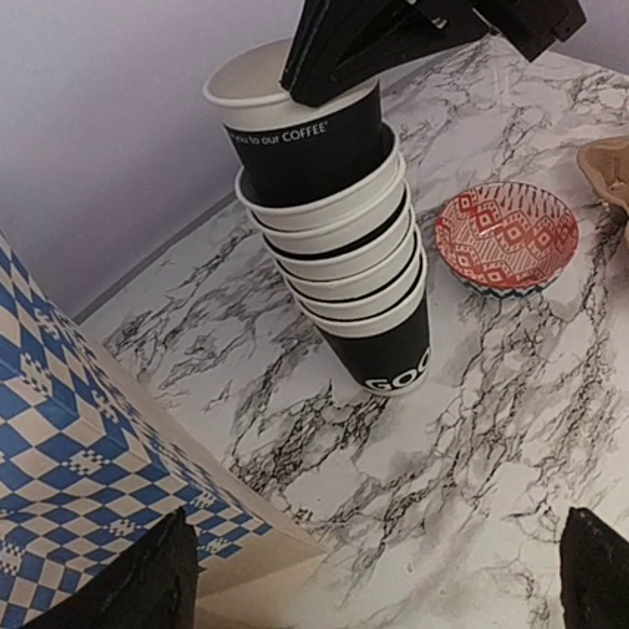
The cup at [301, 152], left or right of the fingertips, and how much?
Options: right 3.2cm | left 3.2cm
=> left 3.2cm
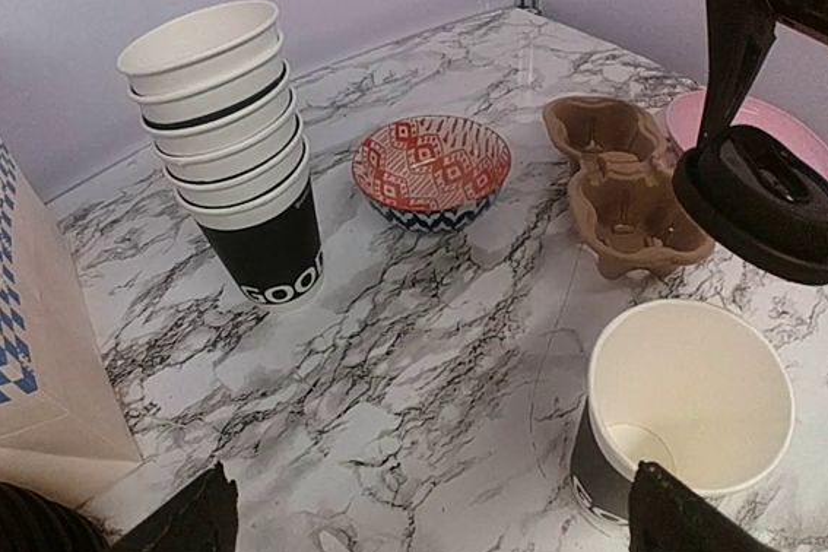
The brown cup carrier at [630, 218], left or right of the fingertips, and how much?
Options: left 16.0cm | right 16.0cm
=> right 16.0cm
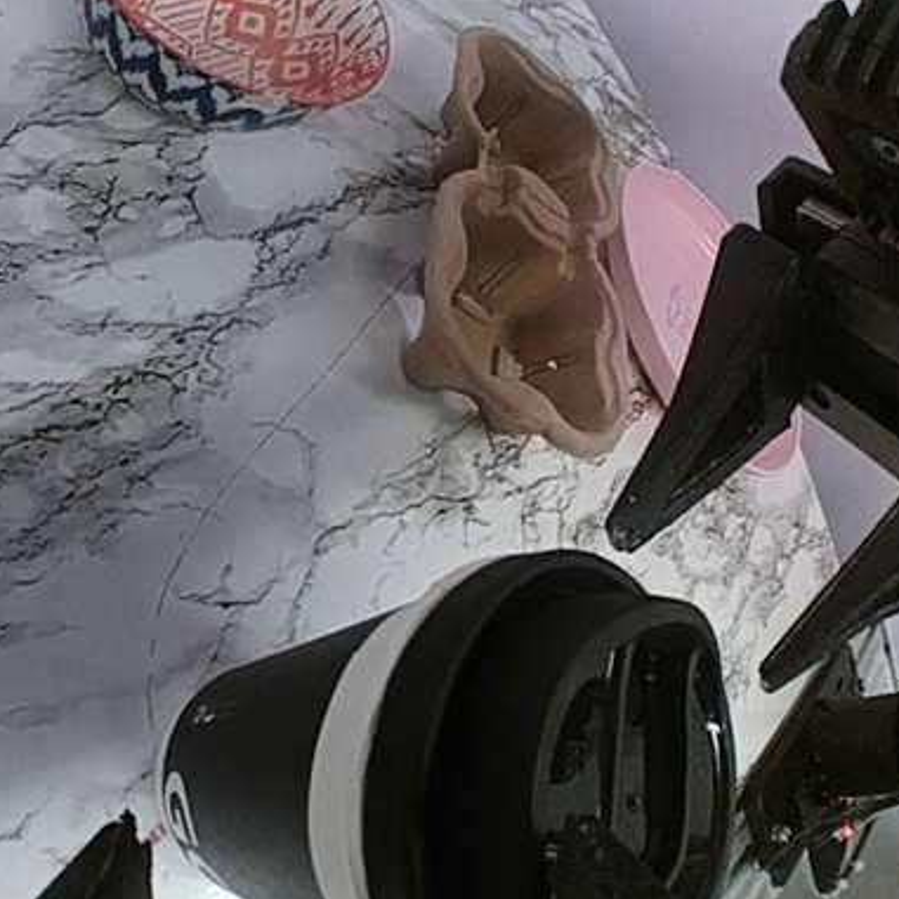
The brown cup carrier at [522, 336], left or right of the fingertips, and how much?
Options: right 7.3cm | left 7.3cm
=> right 7.3cm
